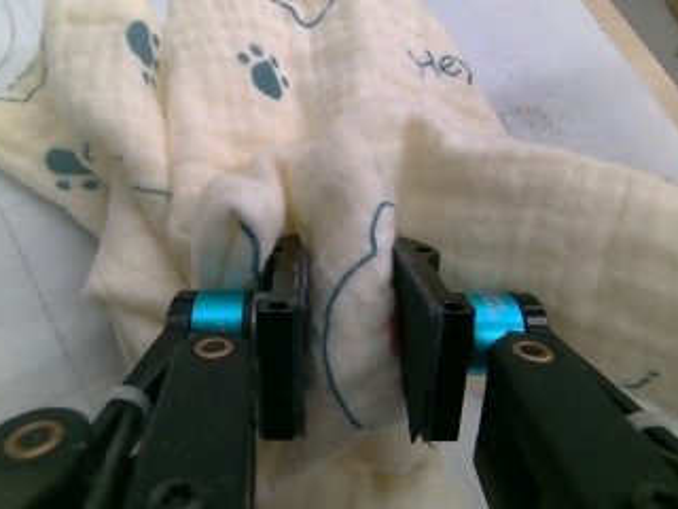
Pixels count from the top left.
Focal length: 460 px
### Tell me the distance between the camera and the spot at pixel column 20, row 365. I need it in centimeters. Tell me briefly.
9.6 centimetres from the camera.

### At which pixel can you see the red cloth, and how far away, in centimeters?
I don't see the red cloth anywhere in the frame.

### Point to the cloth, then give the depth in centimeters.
column 488, row 200, 9.9 centimetres

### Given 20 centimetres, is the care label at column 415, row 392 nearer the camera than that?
The camera can't see the care label from here.

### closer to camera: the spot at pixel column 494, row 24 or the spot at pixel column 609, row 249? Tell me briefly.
the spot at pixel column 609, row 249

